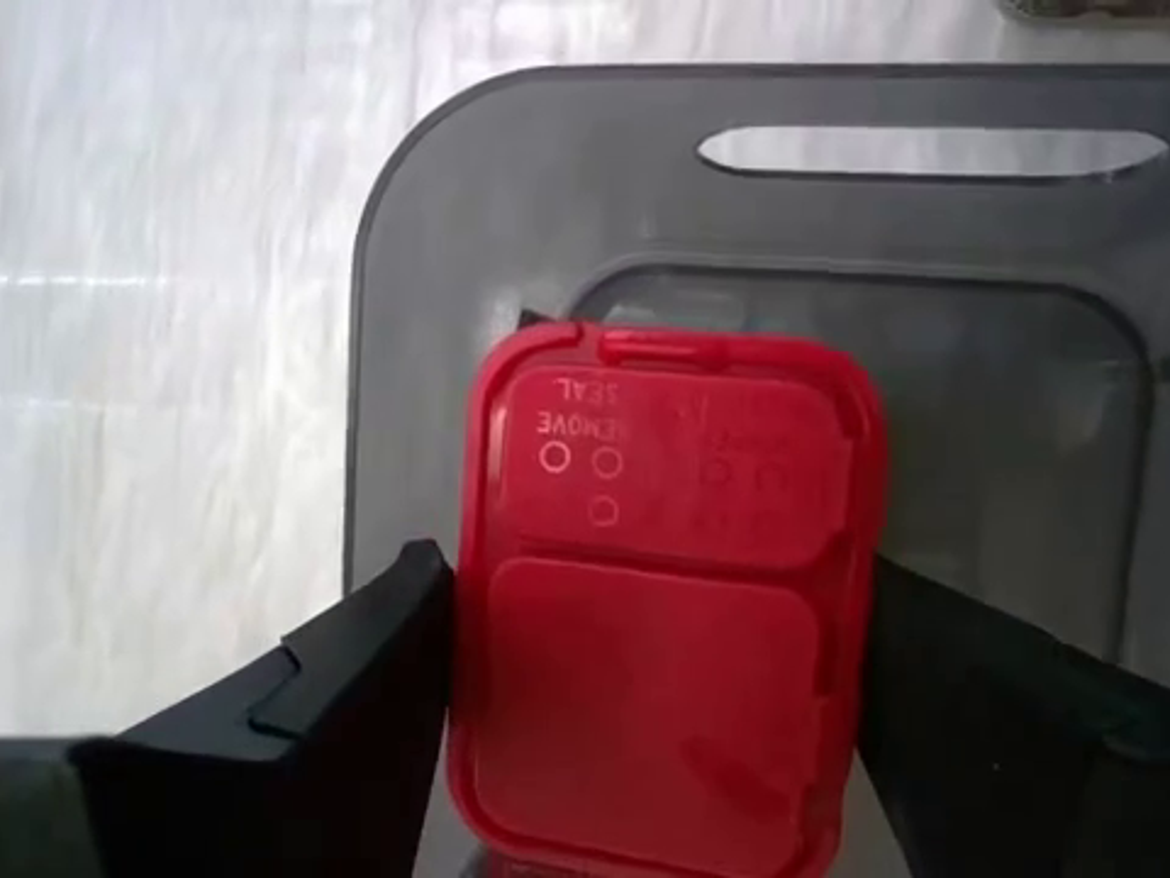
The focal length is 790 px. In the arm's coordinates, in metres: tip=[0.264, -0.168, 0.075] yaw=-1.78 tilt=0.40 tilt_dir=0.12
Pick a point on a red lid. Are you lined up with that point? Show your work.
Red lid: pixel (678, 459)
Where the gripper would land: (635, 584)
Error right in the image ≈ 0.007 m
Error up in the image ≈ 0.017 m
Image right, in the arm's axes = (cos(yaw), sin(yaw)) = (cos(-1.78), sin(-1.78)) = (-0.208, -0.978)
Image up, in the arm's axes = (-sin(yaw), cos(yaw)) = (0.978, -0.208)
Move = error right · image right + error up · image up = 0.007 · (-0.208, -0.978) + 0.017 · (0.978, -0.208) = (0.015, -0.010) m
Target = tip + move = (0.264, -0.168) + (0.015, -0.010) = (0.279, -0.178) m
Distance to move = √(0.015² + (-0.010)²) = 0.018 m
Lined up (within 0.02 m)? 0.018 < 0.02, so yes
